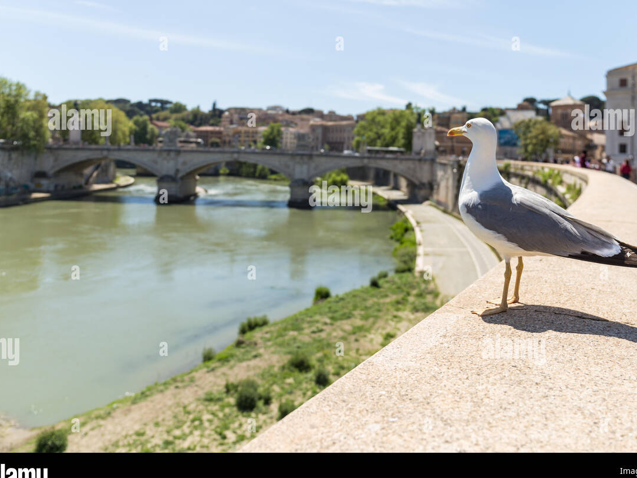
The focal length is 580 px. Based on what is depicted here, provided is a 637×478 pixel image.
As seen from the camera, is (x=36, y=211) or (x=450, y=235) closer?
(x=450, y=235)

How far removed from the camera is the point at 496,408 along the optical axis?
2.17 metres

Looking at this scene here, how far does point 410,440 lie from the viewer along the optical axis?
194 centimetres

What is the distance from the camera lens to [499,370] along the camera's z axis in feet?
8.29

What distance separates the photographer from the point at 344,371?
1145cm

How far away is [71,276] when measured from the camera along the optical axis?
2084 cm

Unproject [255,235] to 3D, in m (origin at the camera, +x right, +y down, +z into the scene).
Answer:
(-3.47, -0.22, 32.35)

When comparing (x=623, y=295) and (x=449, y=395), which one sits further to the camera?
(x=623, y=295)

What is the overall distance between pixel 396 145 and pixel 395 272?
42221 mm

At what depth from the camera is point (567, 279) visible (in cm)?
429

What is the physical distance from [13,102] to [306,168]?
78.0 feet

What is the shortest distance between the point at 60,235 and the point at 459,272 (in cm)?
2092

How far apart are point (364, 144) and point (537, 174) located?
52479 mm

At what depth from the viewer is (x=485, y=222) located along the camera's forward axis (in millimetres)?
3343

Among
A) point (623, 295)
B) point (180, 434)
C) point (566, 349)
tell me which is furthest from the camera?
point (180, 434)

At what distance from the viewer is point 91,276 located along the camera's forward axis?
69.2 ft

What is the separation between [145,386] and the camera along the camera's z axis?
1129 cm

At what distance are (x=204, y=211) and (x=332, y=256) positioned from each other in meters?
19.1

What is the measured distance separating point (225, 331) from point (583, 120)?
73.0 meters

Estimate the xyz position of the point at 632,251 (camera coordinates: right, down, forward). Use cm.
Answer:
(167, 6, 303)

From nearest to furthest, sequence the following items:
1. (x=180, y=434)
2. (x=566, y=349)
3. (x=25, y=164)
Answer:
(x=566, y=349) < (x=180, y=434) < (x=25, y=164)

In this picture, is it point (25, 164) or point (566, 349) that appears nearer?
point (566, 349)

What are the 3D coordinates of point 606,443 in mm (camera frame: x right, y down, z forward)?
(941, 668, 1881)
